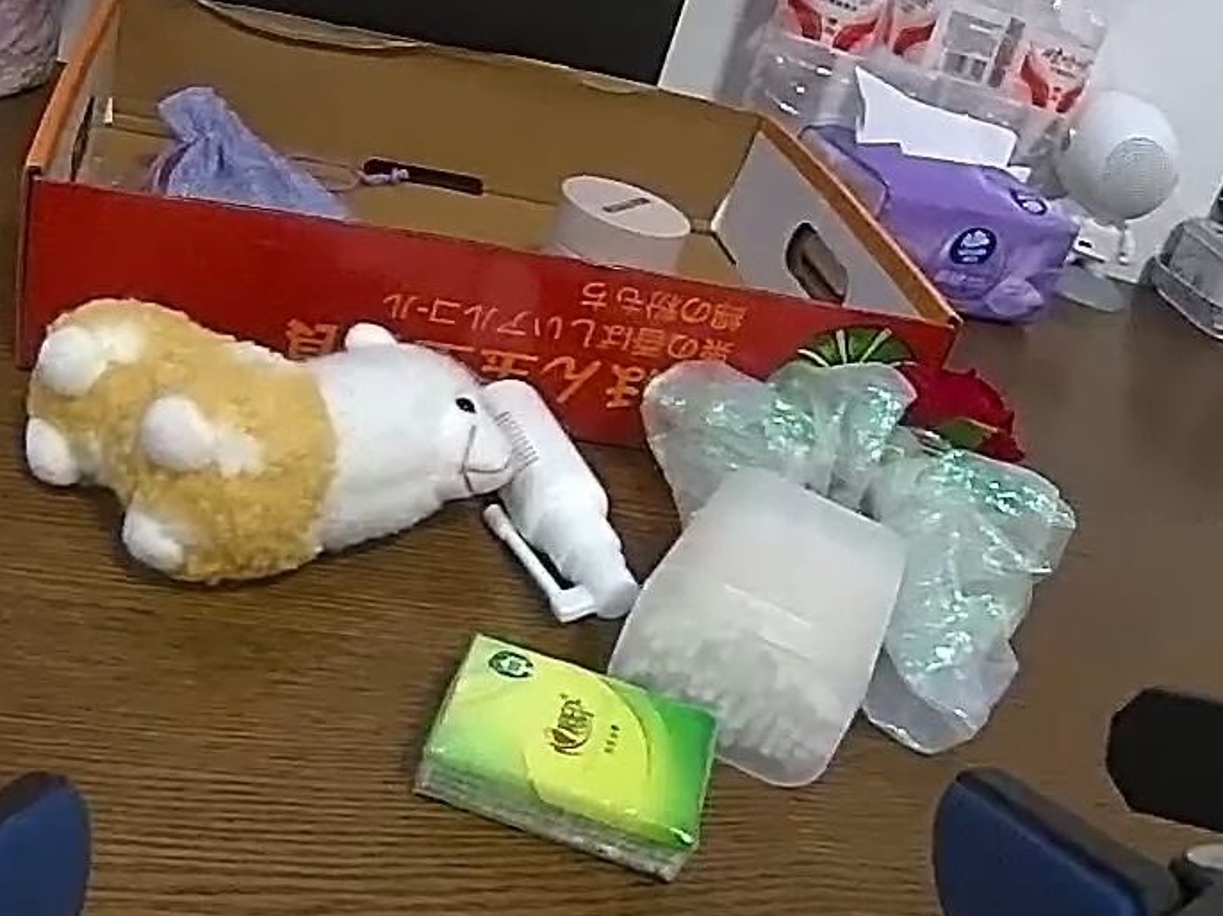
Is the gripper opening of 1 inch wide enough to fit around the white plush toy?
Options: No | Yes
No
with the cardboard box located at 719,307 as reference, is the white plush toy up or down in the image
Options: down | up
down
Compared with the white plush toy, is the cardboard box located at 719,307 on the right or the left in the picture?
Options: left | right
right
